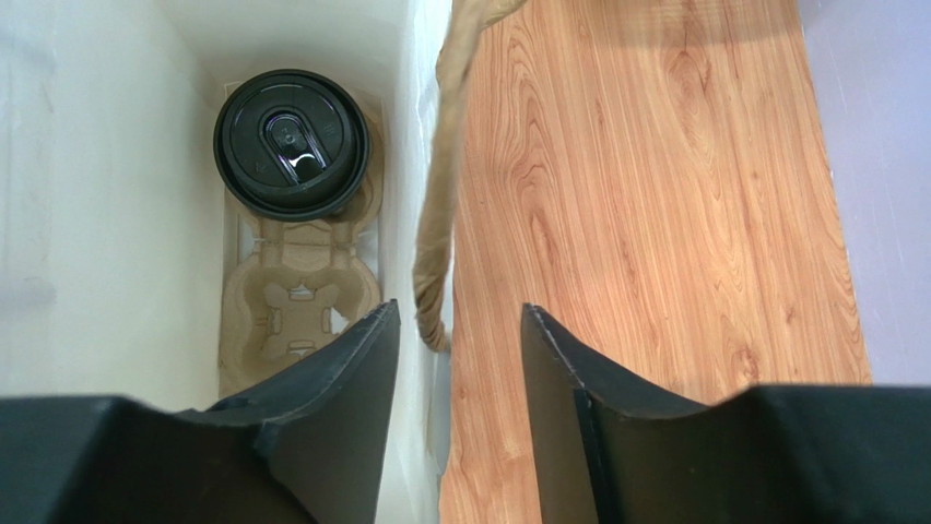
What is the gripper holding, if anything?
The gripper isn't holding anything.

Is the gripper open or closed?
It is open.

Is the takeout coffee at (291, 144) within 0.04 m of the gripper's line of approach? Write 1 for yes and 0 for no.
0

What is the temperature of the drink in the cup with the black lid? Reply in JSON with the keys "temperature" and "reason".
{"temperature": null, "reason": "The photo can't show how hot or cold the contents are, and the lid covers the cup."}

